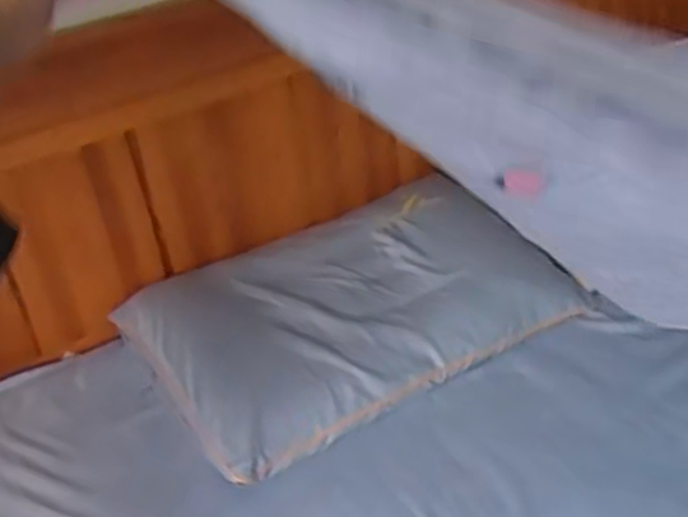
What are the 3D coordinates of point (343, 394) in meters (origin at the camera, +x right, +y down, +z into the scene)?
(-0.001, 0.187, 1.220)

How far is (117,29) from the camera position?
1.20 m

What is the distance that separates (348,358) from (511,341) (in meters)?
0.26

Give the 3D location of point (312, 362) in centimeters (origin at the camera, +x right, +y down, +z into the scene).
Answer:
(-4.4, 14.5, 123.2)

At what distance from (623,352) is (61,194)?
85.4 centimetres

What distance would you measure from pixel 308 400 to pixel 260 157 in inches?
16.98

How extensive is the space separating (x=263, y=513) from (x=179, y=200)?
50.1 cm

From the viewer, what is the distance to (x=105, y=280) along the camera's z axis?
1291mm

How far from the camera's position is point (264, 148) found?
142.6 centimetres

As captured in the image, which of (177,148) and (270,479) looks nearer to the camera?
(270,479)

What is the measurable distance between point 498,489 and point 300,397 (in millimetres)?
286

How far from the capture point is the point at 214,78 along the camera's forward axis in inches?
52.27

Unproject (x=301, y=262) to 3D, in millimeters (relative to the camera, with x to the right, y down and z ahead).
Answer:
(-66, 7, 1371)

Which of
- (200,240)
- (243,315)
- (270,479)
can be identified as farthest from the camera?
(200,240)

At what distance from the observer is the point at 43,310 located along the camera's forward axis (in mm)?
1250

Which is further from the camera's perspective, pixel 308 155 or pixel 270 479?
pixel 308 155

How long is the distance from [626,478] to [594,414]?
4.29 inches

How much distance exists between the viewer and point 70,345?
4.253 feet

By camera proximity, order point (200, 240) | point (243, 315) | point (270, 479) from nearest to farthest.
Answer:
point (270, 479) → point (243, 315) → point (200, 240)

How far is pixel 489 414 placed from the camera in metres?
1.23

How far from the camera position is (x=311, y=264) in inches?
53.98

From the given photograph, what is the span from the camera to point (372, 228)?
4.766 ft

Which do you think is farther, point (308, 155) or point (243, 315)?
point (308, 155)
